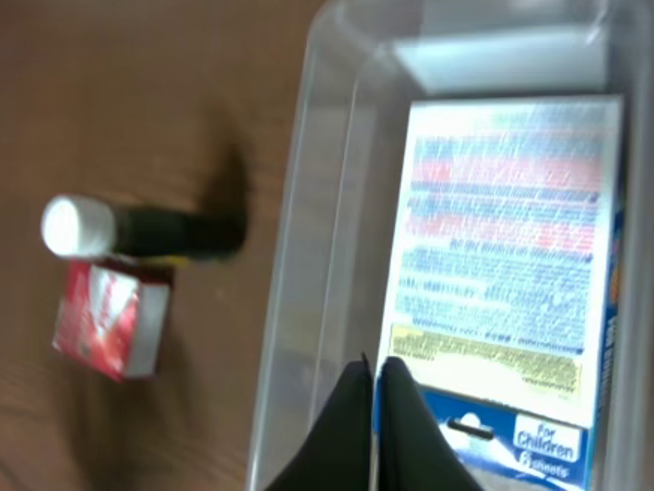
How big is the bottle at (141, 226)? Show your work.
Physical span: about 12.1 cm
Edges: (41, 226), (244, 226)
Span in the image = 244 - 41 = 203 px
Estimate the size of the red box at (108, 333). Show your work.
Physical span: about 7.3 cm
Edges: (100, 370), (122, 269)
Span in the image = sqrt((122 - 100)^2 + (370 - 269)^2) = 103 px
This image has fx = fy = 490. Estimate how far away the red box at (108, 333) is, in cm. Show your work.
Depth = focal length * physical span / span in the image = 490 * 7.3 / 103 = 34.7 cm
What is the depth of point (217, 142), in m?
0.359
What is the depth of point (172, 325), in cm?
35.8
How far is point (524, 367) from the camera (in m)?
0.211
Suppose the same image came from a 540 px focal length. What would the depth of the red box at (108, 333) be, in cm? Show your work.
Depth = focal length * physical span / span in the image = 540 * 7.3 / 103 = 38.3 cm
